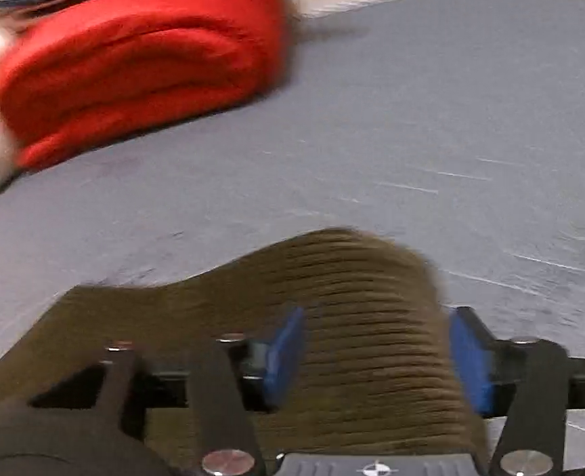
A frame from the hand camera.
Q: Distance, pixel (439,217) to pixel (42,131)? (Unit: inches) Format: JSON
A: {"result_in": 33.6}
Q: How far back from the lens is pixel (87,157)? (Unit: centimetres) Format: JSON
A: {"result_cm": 93.5}
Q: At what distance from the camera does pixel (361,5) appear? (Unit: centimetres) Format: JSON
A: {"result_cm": 123.6}
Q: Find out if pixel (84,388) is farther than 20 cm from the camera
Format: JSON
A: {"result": false}
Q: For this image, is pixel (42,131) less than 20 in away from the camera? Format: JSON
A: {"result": false}
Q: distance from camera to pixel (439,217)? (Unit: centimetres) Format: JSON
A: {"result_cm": 42.5}
